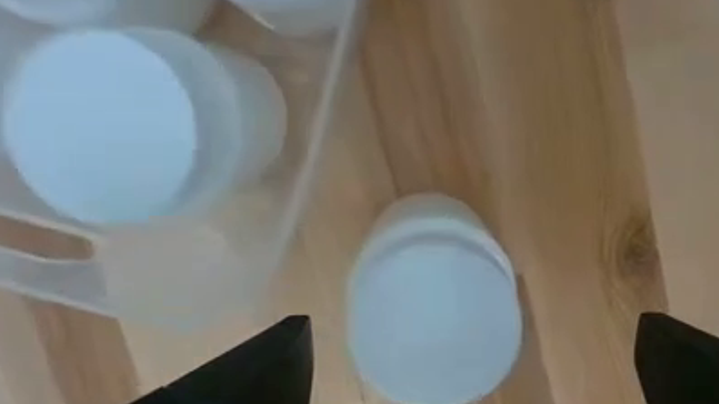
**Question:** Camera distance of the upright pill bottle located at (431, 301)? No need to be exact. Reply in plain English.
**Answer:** Approximately 12 cm.

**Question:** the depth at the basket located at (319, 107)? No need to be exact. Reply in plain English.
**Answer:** The camera is 18 cm from the basket located at (319, 107).

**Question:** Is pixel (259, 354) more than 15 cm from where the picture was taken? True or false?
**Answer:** false

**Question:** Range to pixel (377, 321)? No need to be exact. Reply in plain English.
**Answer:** Roughly 12 cm from the viewpoint.

